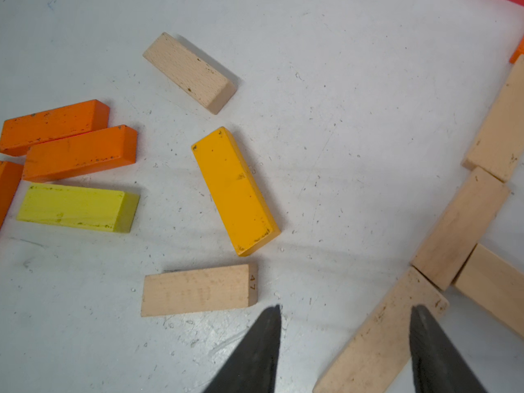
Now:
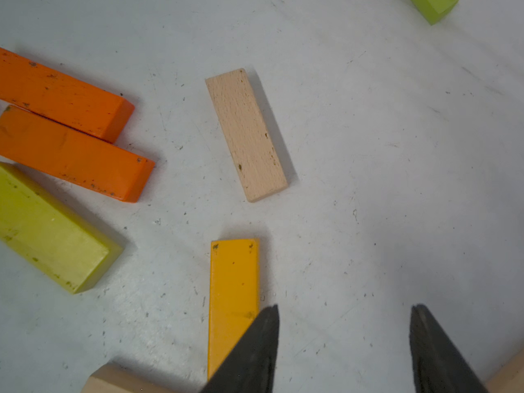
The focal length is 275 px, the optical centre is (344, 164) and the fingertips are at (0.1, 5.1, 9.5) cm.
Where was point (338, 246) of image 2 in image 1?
[295, 104]
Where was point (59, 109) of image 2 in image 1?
[58, 129]
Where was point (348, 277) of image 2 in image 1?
[315, 120]
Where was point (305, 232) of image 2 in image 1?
[265, 110]
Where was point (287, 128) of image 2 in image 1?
[218, 54]
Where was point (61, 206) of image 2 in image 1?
[85, 187]
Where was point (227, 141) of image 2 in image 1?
[174, 80]
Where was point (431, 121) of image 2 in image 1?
out of view
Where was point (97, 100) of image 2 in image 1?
[79, 110]
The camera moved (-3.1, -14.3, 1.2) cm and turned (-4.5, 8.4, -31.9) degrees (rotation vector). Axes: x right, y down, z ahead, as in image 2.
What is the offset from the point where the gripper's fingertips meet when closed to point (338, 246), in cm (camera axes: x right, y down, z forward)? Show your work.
Match in image 1: (295, 104)
Lens distortion: small
With the camera's turn undone = (295, 104) rotated by (4.5, -8.4, 31.9) degrees = (300, 51)
Shift in y = 51 - 246 = -195 px
Pixels from centre = 51 - 164 = -113 px
Depth = (focal length * move down - pixels from centre * move ahead) / shift = (275 * (-14.3) - (-113) * 1.2) / (-195) = (-3932.5 - (-135.6)) / (-195) = -3796.9 / (-195) = 19.5 cm
Right of the camera: about -0.4 cm
Down from the camera: about 5.4 cm
Offset = (right, down, depth) - fingertips = (-0.4, 5.4, 19.5) - (0.1, 5.1, 9.5) = (-0.5, 0.3, 10.0) cm
Is that point where the fingertips would close? no
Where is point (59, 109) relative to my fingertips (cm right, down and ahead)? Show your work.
Match in image 1: (58, 129)
Lens distortion: small
With the camera's turn undone = (58, 129) rotated by (4.5, -8.4, 31.9) degrees = (33, -93)
Shift in y = -93 - 109 = -202 px
Pixels from centre = -93 - 164 = -257 px
Depth = (focal length * move down - pixels from centre * move ahead) / shift = (275 * (-14.3) - (-257) * 1.2) / (-202) = (-3932.5 - (-308.4)) / (-202) = -3624.1 / (-202) = 17.9 cm
Right of the camera: about -18.6 cm
Down from the camera: about -3.4 cm
Offset = (right, down, depth) - fingertips = (-18.6, -3.4, 17.9) - (0.1, 5.1, 9.5) = (-18.7, -8.5, 8.4) cm
Is that point where the fingertips would close? no
